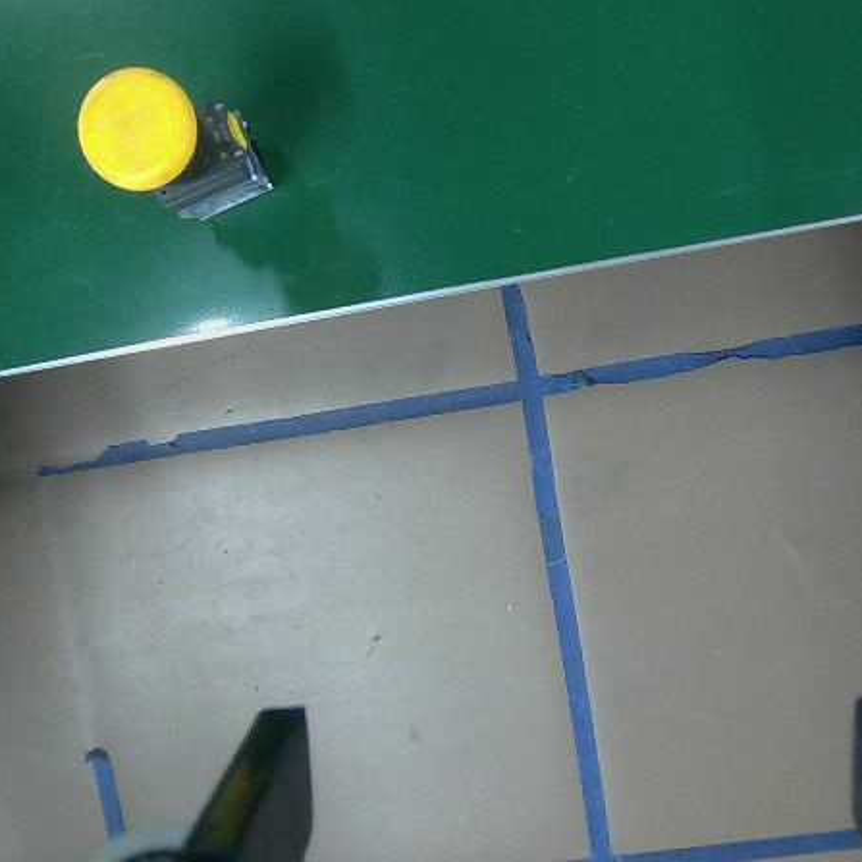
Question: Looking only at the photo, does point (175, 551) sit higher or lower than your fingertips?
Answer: higher

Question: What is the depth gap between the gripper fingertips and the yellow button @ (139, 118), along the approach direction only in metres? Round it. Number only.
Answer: 0.14

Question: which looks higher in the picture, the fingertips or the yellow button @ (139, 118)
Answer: the yellow button @ (139, 118)

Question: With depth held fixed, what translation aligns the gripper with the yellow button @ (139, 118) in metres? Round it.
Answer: 0.13 left, 0.13 up

